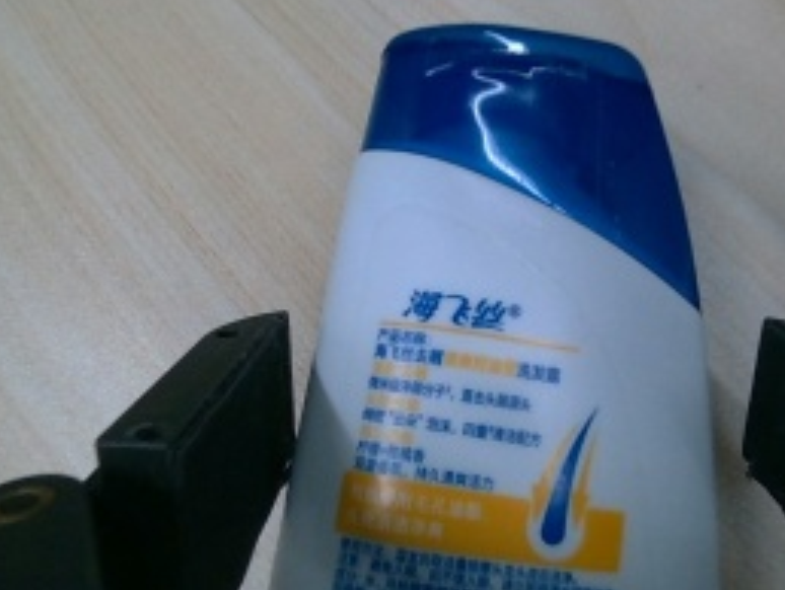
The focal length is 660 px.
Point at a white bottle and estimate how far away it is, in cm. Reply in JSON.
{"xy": [497, 527], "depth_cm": 8.4}
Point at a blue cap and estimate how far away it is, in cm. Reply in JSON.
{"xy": [515, 101], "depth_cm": 8.2}
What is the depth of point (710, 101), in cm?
12.5
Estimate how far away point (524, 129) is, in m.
0.08
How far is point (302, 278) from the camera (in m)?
0.12
